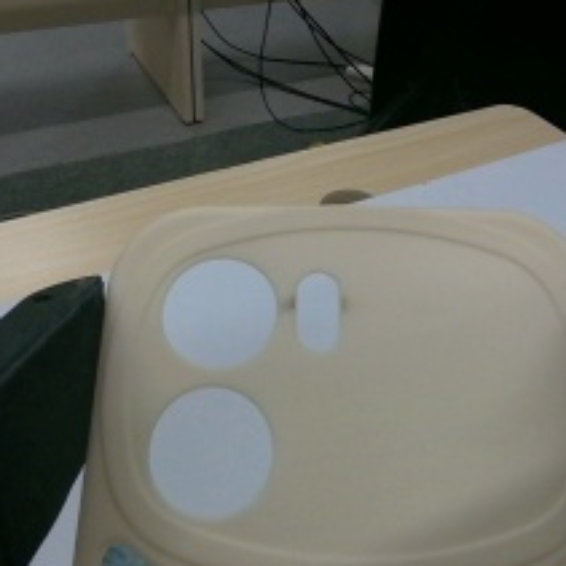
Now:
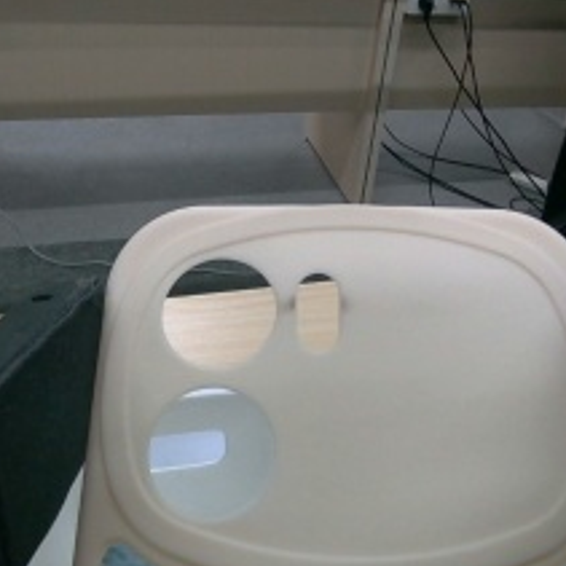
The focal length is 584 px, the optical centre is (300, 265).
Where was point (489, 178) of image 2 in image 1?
[322, 75]
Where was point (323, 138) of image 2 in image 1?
[146, 50]
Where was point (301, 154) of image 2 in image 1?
[127, 70]
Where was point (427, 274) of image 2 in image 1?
moved
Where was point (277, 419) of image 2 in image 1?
moved
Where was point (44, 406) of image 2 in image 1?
on the gripper
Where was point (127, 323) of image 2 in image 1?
moved
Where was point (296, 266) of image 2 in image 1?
moved
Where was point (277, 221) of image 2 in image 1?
moved
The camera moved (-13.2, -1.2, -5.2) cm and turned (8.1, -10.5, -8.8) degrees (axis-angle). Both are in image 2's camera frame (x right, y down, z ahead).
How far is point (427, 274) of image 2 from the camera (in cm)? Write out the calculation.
Match in image 1: it moved, so can't triangulate
Depth by eye ≈ 9.2 cm
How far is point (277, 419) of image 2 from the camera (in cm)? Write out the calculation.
Match in image 1: it moved, so can't triangulate
Depth by eye ≈ 9.1 cm
